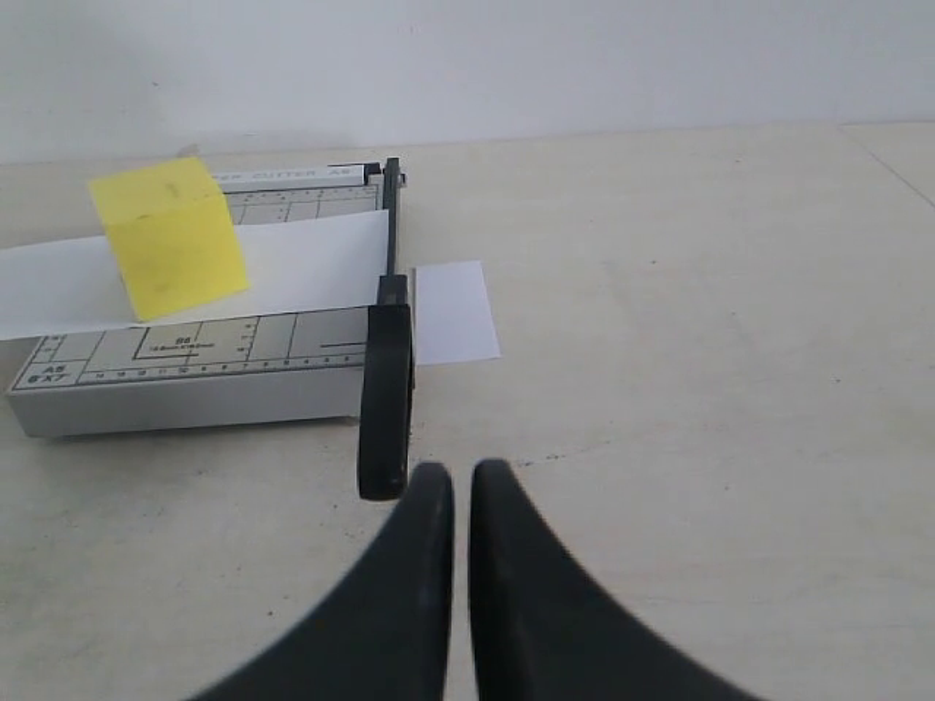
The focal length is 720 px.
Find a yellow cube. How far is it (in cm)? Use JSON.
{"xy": [164, 212], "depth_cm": 36.1}
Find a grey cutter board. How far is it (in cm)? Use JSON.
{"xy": [284, 365], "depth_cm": 35.3}
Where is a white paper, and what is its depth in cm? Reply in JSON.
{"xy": [456, 332], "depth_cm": 43.0}
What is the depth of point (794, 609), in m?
0.282
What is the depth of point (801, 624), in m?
0.277
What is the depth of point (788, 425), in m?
0.359
